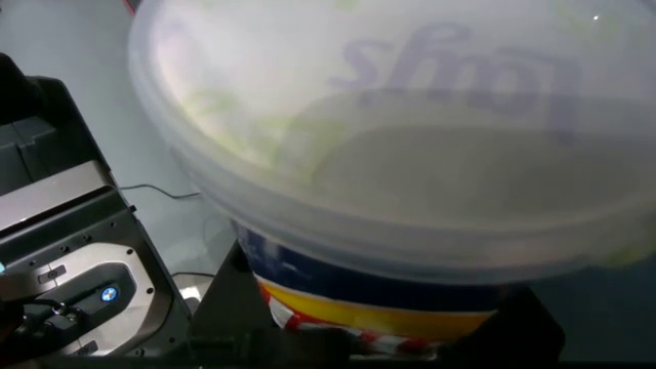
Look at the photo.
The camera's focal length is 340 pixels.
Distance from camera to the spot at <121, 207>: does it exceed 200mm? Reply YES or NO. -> YES
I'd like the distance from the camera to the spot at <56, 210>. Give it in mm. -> 409mm
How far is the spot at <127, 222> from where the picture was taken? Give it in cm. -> 41.8cm
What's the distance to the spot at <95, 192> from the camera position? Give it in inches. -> 16.6in
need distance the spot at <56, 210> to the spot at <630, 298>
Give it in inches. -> 22.3in
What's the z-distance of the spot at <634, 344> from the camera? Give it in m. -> 0.216m
